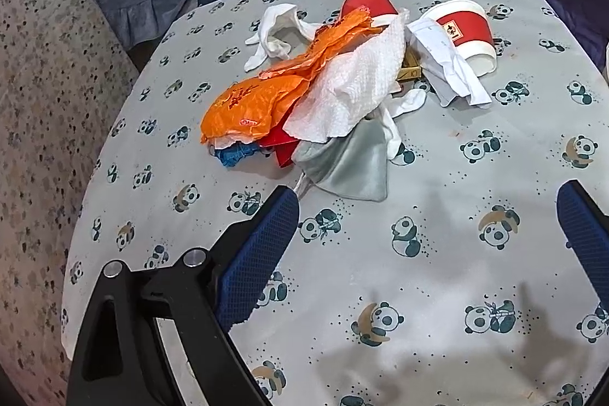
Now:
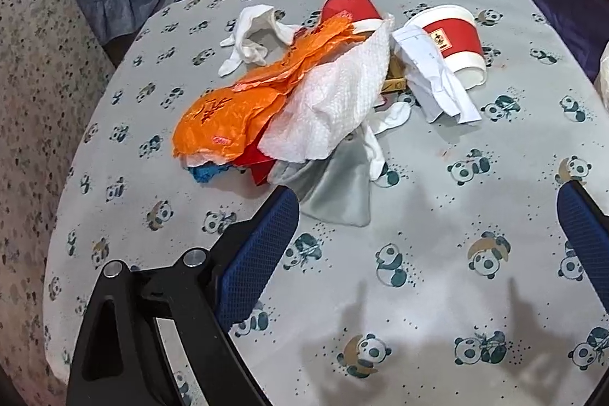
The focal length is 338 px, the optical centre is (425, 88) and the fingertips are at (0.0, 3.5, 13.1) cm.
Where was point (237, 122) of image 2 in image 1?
[264, 105]
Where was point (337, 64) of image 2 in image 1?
[356, 52]
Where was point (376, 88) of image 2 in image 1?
[392, 74]
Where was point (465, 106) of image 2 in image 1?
[476, 89]
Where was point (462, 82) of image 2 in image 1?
[473, 69]
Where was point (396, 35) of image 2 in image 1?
[411, 26]
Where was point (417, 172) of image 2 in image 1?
[432, 151]
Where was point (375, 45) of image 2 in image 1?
[391, 35]
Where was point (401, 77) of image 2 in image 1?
[417, 65]
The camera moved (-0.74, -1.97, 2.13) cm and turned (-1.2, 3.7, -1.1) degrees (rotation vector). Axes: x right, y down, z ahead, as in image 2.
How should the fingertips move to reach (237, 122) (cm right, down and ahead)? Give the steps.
Match in image 1: (264, 105)
Lens distortion: too large to triangulate
Depth by eye ≈ 23.0 cm
Right of the camera ≈ -14.5 cm
Down from the camera ≈ 2.6 cm
Offset = (right, down, depth) − fingertips = (-14.5, 2.6, 23.0) − (0.0, 3.5, 13.1) = (-14.5, -0.9, 9.9) cm
Would the fingertips close on that exact spot? no
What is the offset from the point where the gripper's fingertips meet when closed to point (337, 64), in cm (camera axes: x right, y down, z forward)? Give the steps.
Match in image 1: (356, 52)
Lens distortion: small
With the camera's turn undone = (356, 52) rotated by (1.2, -3.7, 1.1) degrees = (334, 43)
Parallax in y = 43 − 64 = -21 px
Pixels from centre = 43 − 88 = -45 px
Depth = (focal length × move down − pixels from centre × move ahead) / parallax = (338 × (-1.97) − (-45) × 2.13) / (-21) = (-665.86 − (-95.85)) / (-21) = -570.01 / (-21) = 27.1 cm
Right of the camera ≈ -7.3 cm
Down from the camera ≈ -2.0 cm
Offset = (right, down, depth) − fingertips = (-7.3, -2.0, 27.1) − (0.0, 3.5, 13.1) = (-7.3, -5.5, 14.0) cm
Would the fingertips close on that exact spot? no
